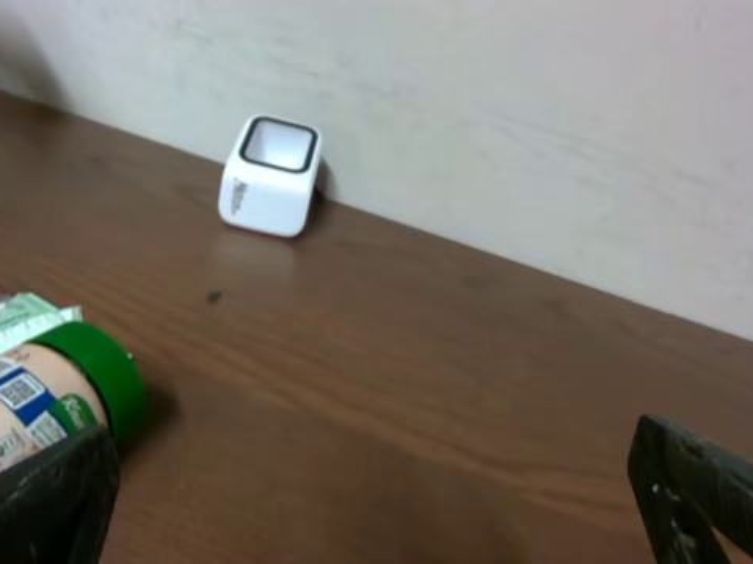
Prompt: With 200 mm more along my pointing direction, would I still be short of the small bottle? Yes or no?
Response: No.

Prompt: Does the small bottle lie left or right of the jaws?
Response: Left.

